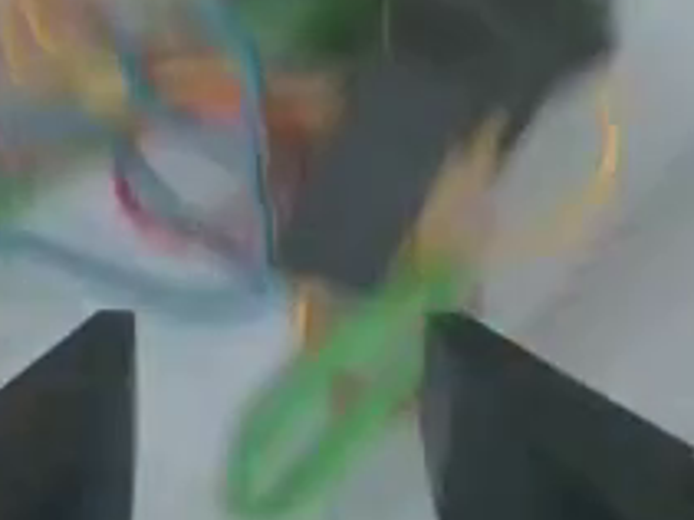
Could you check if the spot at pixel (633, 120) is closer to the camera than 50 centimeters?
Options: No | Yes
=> Yes
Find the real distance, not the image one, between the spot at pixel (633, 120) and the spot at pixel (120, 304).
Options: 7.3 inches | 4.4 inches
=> 4.4 inches
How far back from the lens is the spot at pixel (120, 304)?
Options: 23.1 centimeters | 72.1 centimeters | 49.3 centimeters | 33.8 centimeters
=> 23.1 centimeters
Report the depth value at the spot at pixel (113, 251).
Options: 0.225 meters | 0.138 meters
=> 0.225 meters
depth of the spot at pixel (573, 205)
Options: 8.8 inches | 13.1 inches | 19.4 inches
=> 8.8 inches
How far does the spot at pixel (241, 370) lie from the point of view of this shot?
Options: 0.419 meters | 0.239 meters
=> 0.239 meters
